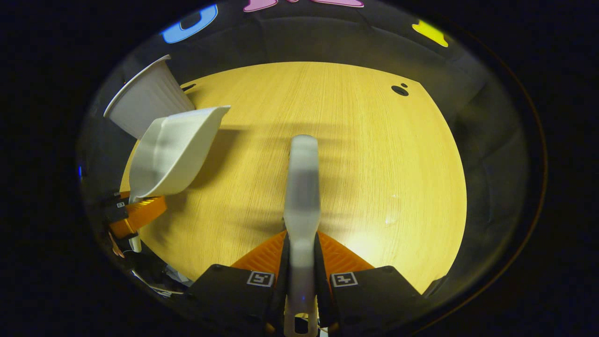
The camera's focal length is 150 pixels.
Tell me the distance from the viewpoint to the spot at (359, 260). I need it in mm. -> Roughly 86 millimeters.
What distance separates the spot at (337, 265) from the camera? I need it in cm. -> 8.2 centimeters or so.
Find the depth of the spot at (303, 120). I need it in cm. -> Estimated at 23.1 centimeters.
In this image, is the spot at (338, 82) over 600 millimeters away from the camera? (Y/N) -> N.
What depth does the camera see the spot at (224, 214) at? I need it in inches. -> 7.2 inches, roughly.
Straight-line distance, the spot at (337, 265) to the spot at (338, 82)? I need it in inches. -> About 14.1 inches, straight-line.
